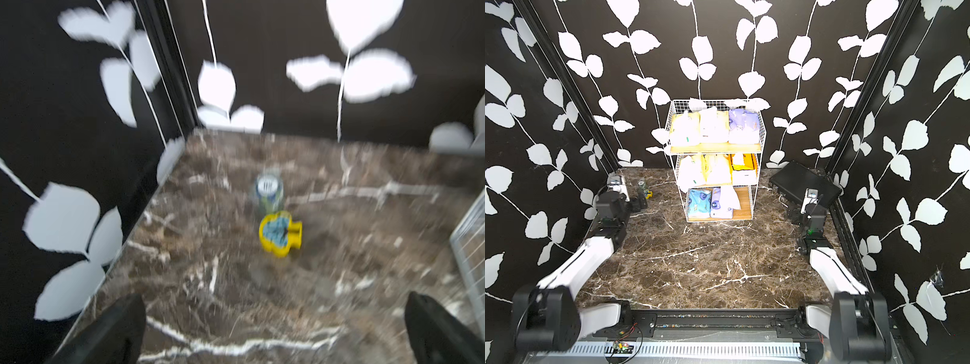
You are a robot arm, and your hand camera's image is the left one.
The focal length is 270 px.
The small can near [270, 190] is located 24.8 cm from the end effector's fingertips.
